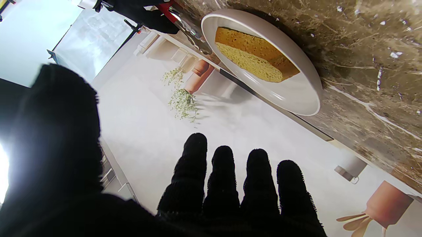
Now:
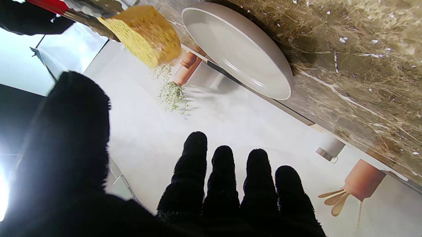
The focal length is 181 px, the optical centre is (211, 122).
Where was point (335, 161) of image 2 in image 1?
[355, 181]
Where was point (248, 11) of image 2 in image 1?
[277, 19]
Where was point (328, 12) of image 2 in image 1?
[382, 23]
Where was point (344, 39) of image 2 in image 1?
[397, 54]
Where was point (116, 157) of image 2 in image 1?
[123, 164]
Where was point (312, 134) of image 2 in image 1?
[331, 151]
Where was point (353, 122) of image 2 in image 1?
[385, 144]
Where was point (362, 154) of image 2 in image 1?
[386, 175]
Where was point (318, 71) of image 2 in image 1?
[353, 87]
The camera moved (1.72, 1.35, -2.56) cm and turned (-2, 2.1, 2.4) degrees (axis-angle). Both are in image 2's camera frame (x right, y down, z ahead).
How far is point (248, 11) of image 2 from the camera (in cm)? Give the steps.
In image 1: (277, 19)
Lens distortion: small
With the camera's turn undone = (277, 19) rotated by (2, -2.1, -2.4) degrees = (266, 9)
Disparity in x = 266 − 248 = 18 px
Pixels from centre = 266 − 211 = 55 px
Depth = (focal length × move right − pixels from centre × move ahead) ÷ disparity = (181 × 1.72 − 55 × (-2.56)) ÷ 18 = (311.32 − (-140.8)) ÷ 18 = 452.12 ÷ 18 = 25.1 cm
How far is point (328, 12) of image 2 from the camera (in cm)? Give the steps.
In image 1: (382, 23)
Lens distortion: too large to triangulate
Depth ≈ 16.6 cm
